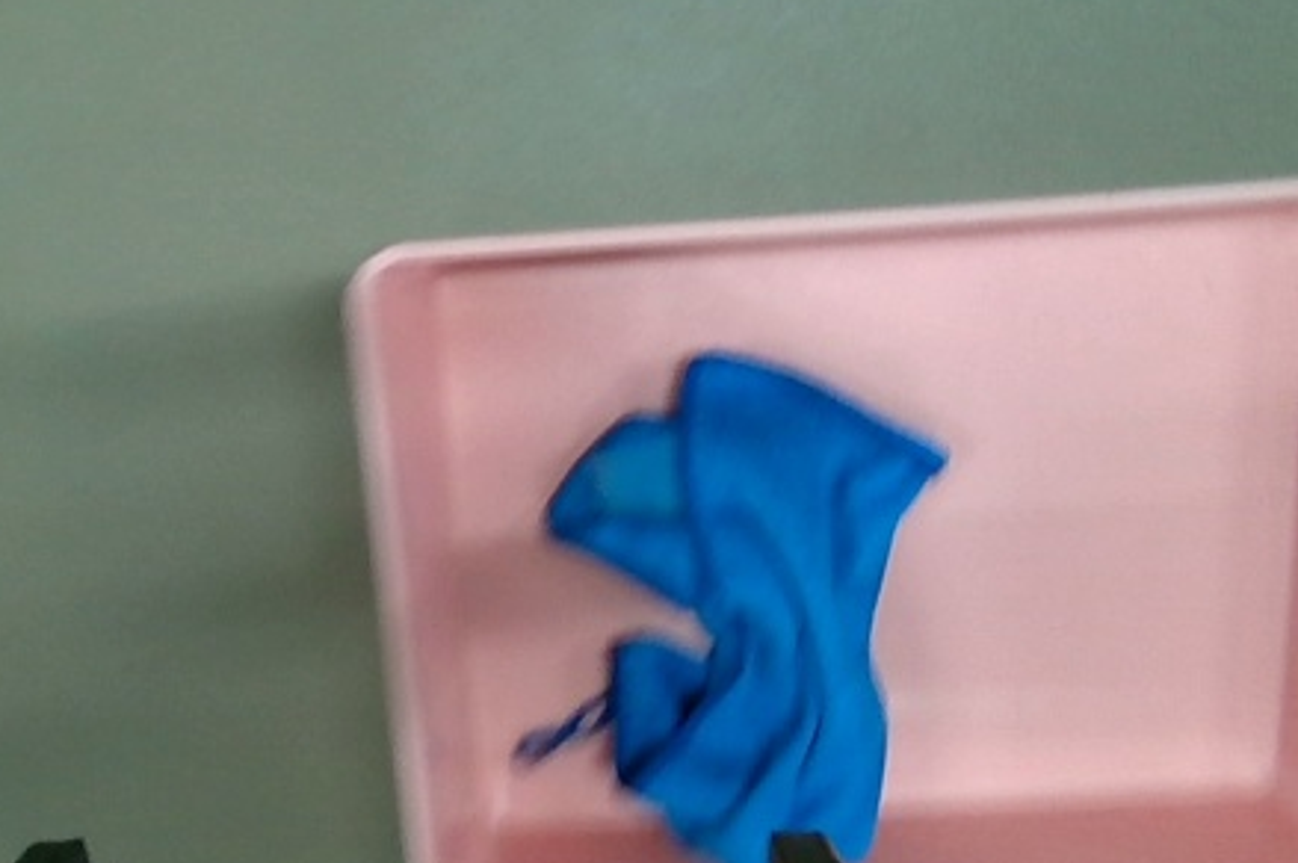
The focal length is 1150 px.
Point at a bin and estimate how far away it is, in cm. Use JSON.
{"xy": [477, 704], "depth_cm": 43.3}
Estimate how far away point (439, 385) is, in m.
0.40
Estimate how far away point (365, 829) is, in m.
0.45
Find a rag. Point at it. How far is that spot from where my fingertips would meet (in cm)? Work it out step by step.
Where the fingertips would meet: at (431, 855), depth ≈ 16.4 cm
Rag: at (752, 613), depth ≈ 38.7 cm
Forward = object depth − fingertip depth = 38.7 − 16.4 = 22.3 cm
Right of the fingertips ≈ 9.4 cm
Down from the fingertips ≈ -0.1 cm
Total distance = √(forward² + right² + down²) = √(22.3² + 9.4² + (-0.1)²) = 24.2 cm
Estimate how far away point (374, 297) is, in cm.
30.6
